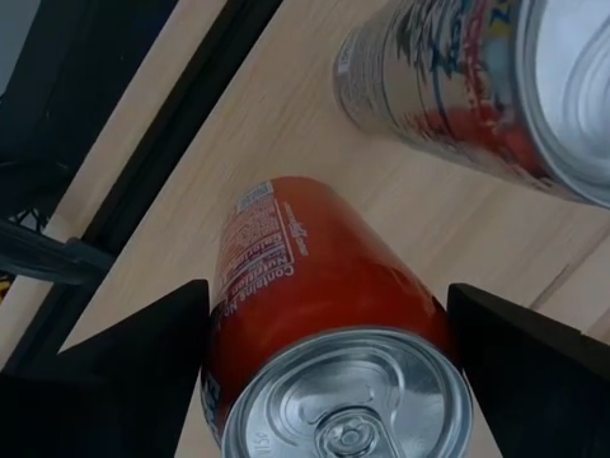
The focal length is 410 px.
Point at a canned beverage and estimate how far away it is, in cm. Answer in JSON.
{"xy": [332, 382], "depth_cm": 7.7}
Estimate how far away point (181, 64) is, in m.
0.198
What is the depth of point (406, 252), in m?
0.207
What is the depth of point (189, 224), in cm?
19.3
